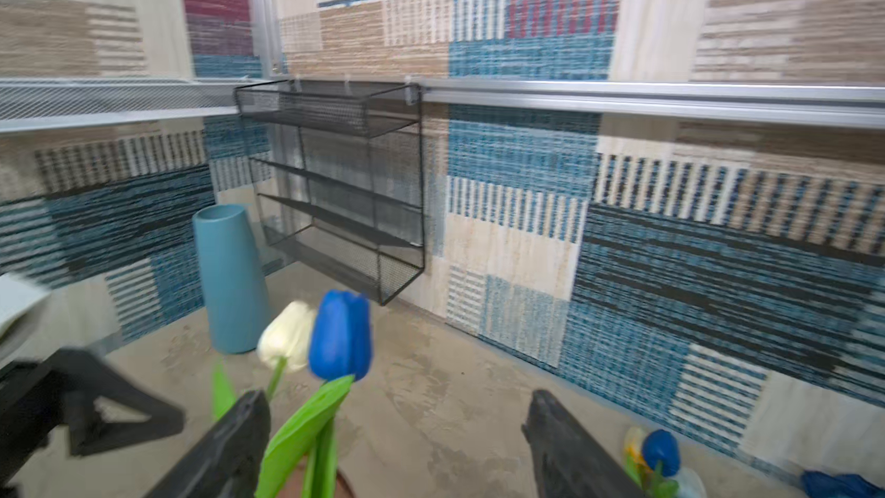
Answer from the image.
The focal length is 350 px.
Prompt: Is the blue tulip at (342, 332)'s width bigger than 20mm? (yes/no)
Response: yes

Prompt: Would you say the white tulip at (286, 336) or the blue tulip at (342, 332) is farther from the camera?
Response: The white tulip, it's more distant.

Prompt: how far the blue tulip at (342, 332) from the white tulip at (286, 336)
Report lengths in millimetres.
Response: Estimated: 76mm.

